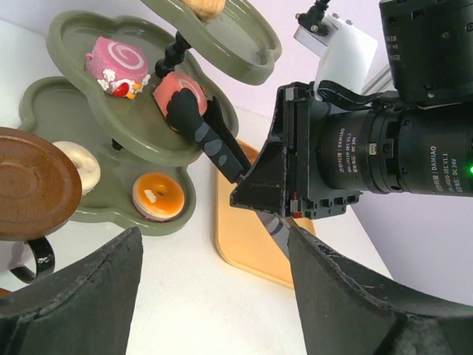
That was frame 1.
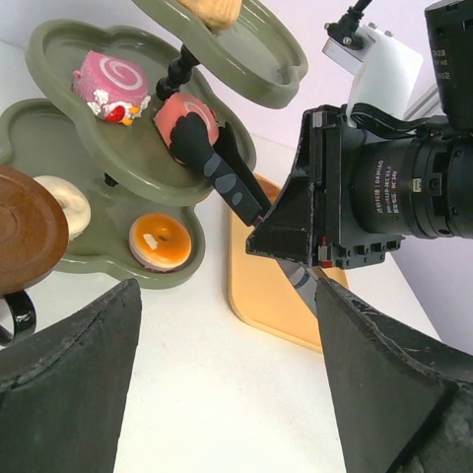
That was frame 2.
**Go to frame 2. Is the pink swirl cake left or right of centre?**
left

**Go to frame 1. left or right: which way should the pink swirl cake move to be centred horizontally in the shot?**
right

